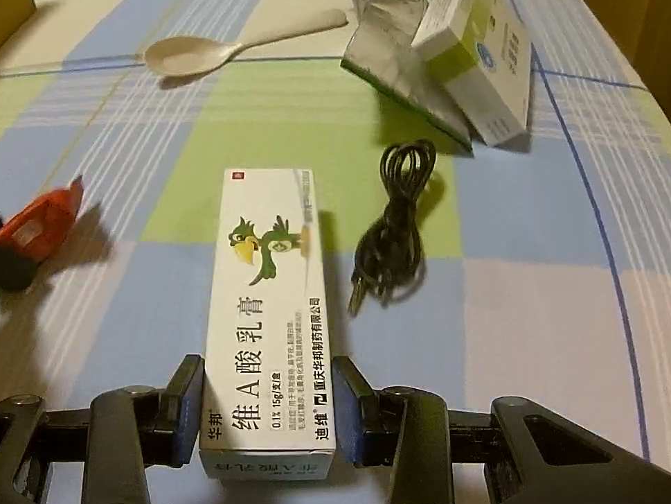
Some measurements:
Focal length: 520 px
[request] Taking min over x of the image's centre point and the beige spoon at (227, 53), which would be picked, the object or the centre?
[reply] the object
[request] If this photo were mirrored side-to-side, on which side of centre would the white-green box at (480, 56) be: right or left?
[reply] left
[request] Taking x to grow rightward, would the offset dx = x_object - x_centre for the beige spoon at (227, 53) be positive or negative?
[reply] negative
